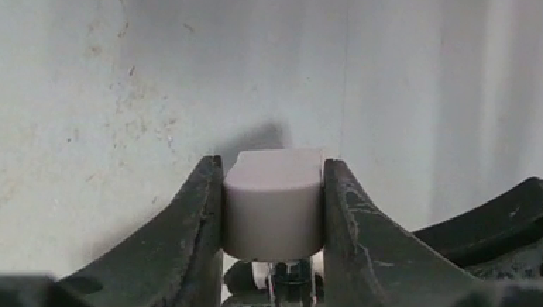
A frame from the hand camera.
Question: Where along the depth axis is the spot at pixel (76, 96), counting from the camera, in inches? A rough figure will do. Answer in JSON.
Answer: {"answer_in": 10}

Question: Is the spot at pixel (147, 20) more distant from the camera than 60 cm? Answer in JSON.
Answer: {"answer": false}

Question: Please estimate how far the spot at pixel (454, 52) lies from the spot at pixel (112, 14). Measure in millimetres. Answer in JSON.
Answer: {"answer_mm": 293}

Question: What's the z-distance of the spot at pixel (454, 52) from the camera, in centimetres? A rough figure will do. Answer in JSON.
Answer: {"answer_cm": 46}

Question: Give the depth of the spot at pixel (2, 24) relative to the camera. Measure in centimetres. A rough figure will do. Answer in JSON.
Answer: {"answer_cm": 23}

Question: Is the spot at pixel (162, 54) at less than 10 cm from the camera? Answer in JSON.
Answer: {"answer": false}

